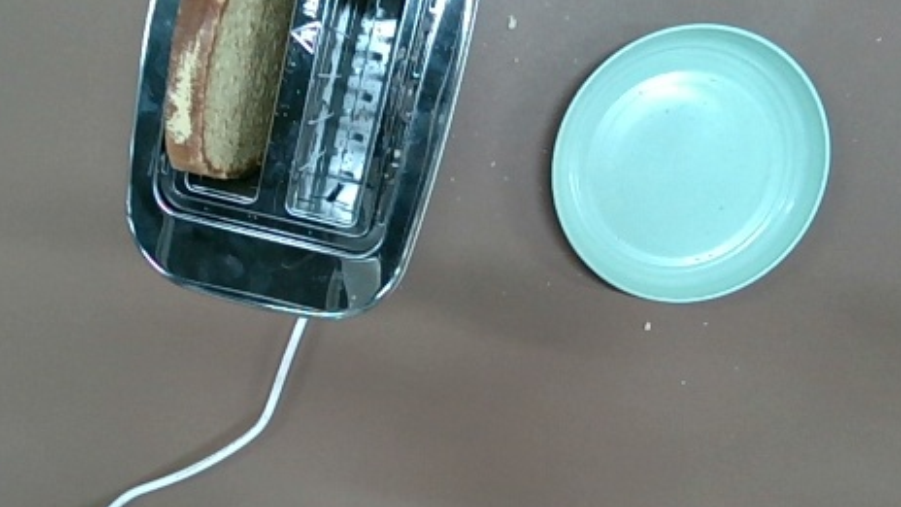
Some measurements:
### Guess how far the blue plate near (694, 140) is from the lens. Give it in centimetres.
Approximately 54.7 cm.

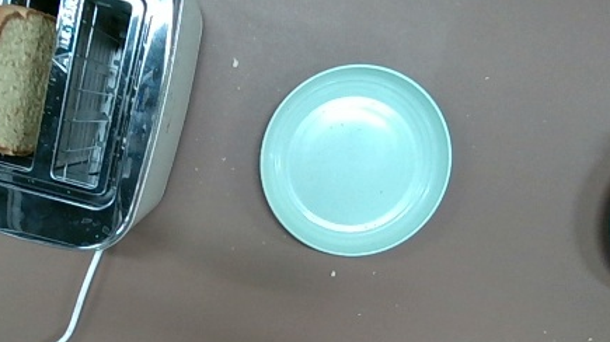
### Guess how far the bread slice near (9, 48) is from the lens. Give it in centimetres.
Approximately 36.8 cm.

